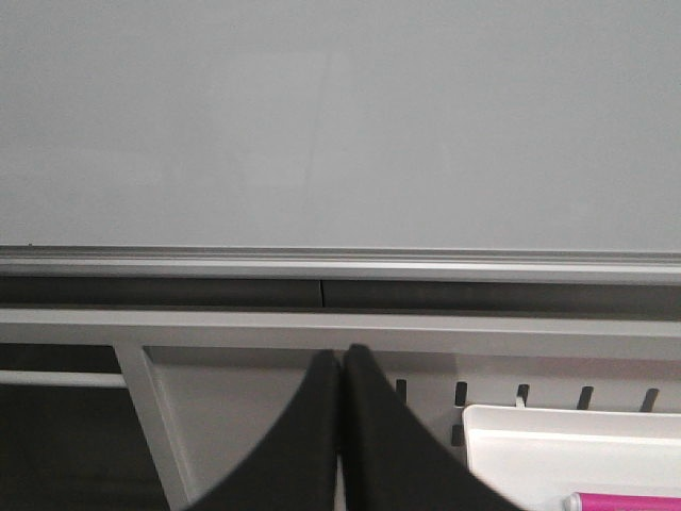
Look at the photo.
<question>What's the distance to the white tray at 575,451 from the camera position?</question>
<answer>36.5 cm</answer>
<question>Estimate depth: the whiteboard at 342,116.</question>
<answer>26.3 cm</answer>
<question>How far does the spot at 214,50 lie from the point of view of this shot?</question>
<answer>25.1 cm</answer>
